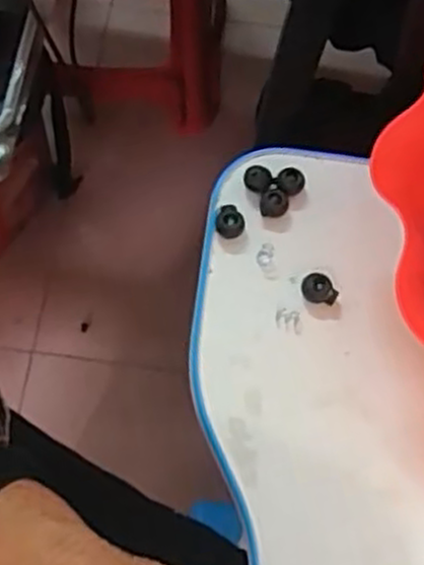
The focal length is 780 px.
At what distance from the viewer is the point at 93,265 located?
3.576 ft

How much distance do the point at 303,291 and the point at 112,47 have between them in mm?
937

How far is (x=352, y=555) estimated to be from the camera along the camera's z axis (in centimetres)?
37.3

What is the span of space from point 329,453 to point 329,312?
0.232 ft

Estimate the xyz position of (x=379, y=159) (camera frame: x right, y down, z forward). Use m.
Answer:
(0.083, -0.062, 0.385)

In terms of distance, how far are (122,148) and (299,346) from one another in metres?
0.785

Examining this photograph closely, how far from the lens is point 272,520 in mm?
375

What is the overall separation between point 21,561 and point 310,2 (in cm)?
39.5

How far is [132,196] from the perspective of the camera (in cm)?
111.4

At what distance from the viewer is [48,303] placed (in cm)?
108.4

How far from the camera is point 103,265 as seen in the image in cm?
108.9

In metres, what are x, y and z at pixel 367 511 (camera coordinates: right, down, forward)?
(0.073, 0.106, 0.380)

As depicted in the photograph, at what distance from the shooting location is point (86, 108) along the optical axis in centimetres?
111.4

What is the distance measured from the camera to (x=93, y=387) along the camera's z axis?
1.059m

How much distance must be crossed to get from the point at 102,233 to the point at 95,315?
0.387 ft

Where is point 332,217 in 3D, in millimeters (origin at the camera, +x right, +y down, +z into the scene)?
(66, -37, 431)

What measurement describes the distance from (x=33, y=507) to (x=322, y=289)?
182mm

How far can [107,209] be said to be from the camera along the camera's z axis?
110.9cm
